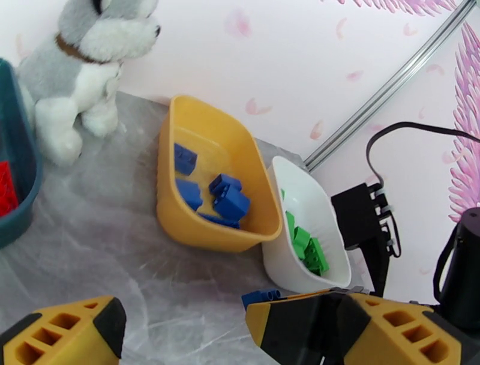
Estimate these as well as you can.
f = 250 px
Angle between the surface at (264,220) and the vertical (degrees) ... 4°
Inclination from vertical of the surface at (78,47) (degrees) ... 23°
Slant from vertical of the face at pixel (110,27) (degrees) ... 5°
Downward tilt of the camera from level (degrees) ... 32°
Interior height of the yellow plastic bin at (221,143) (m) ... 0.062 m
